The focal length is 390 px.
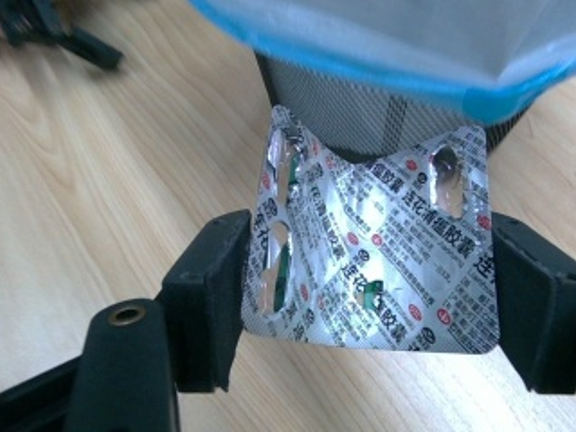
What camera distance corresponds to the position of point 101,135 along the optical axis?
1.038 ft

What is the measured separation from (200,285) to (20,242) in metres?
0.272

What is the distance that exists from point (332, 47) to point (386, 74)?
0.072ft

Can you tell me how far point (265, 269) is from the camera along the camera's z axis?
0.290 feet

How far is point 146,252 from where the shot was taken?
0.877 feet

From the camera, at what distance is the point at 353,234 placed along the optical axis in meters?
0.089

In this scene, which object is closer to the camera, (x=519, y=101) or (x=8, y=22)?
(x=519, y=101)

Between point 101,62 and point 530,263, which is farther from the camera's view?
point 101,62

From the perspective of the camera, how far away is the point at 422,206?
0.282 ft

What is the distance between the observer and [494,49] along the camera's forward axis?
105mm

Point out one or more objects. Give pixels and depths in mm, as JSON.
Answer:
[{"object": "silver foil pill blister pack", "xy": [377, 260], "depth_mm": 86}]

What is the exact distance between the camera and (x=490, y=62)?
0.108 m

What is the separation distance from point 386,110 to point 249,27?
82mm

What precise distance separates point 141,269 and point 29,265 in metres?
0.077

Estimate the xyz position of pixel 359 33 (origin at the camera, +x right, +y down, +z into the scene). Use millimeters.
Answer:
(23, -59, 125)

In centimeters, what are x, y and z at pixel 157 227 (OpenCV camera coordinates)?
(-8.7, 0.8, 27.5)

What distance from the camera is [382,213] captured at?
0.291 feet

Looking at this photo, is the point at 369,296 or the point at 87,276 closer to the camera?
the point at 369,296
